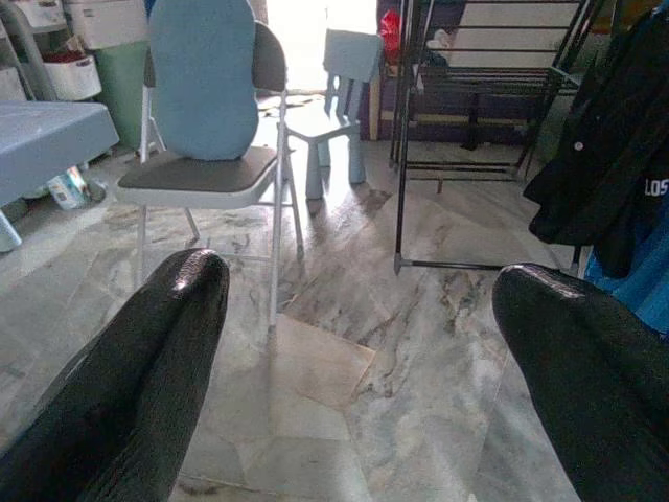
far object the surface at column 146, row 341 vs the surface at column 214, row 245 ... surface at column 214, row 245
the surface at column 259, row 453 observed depth (inches) ... 34.7
range the surface at column 547, row 405 to the surface at column 378, row 356 (inches) ... 40.8
the surface at column 547, row 405 z distance from camera (inches) ... 3.2
the surface at column 568, row 398 compared to the surface at column 378, row 356, nearer ... surface at column 568, row 398
